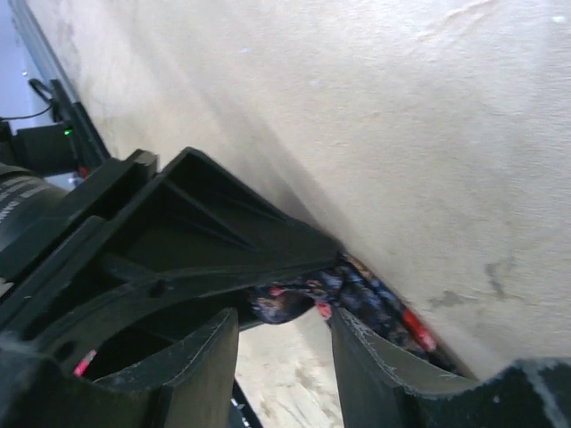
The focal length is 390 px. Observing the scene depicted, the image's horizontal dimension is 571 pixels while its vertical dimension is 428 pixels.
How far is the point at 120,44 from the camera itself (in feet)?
1.069

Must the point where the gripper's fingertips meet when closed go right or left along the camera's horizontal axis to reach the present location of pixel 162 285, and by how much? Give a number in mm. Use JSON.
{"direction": "left", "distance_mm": 40}

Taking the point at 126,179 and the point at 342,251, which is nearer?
the point at 126,179

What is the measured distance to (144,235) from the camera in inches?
5.84

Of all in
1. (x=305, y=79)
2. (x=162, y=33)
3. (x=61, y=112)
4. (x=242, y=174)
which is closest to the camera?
(x=305, y=79)

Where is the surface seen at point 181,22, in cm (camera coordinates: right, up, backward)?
(-6.3, 11.7, -23.7)

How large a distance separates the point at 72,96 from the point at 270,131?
1.369 feet

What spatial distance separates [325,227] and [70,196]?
108mm

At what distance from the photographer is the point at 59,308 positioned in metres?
0.114

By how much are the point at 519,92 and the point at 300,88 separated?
9.2 cm

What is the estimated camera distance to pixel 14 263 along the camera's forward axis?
119 millimetres

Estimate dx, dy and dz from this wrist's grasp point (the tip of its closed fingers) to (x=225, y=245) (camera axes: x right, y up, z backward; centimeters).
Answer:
(-2.3, 2.5, -1.1)

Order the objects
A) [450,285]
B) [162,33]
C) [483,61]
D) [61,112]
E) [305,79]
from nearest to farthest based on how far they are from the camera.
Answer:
[483,61], [450,285], [305,79], [162,33], [61,112]

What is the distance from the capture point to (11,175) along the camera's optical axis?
0.516 ft

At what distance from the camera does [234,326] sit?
0.132 metres

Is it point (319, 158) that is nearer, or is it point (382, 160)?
point (382, 160)

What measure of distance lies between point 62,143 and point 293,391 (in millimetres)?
411

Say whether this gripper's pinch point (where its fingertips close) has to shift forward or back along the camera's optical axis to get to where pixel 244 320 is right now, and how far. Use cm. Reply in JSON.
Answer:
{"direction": "forward", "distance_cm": 3.6}

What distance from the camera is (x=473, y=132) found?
11.7 centimetres

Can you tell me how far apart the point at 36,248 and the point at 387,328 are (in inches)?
5.33

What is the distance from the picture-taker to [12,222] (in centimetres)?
13.8

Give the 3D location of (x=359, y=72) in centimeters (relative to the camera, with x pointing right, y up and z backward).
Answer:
(2.7, 5.3, -14.5)

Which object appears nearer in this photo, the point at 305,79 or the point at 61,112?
the point at 305,79

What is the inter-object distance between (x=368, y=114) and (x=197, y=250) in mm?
84

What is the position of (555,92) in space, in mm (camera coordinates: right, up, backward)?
(69, 31, -98)

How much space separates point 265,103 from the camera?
195mm

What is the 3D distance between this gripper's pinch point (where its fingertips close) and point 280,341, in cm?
11.3
